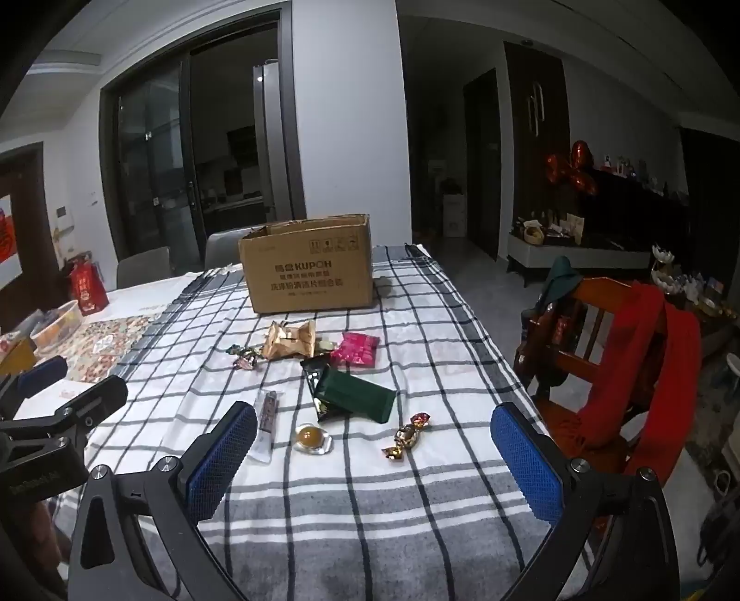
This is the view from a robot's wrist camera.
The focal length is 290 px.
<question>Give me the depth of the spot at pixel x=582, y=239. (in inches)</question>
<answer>83.2</answer>
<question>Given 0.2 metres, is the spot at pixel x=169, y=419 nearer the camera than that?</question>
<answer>no</answer>
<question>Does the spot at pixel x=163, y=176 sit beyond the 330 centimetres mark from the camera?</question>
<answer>no</answer>
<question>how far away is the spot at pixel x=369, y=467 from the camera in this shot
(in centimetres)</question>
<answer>24.8</answer>
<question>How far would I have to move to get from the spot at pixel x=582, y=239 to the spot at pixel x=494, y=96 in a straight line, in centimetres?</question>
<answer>166.1</answer>
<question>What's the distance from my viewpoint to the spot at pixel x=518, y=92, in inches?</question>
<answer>65.8</answer>
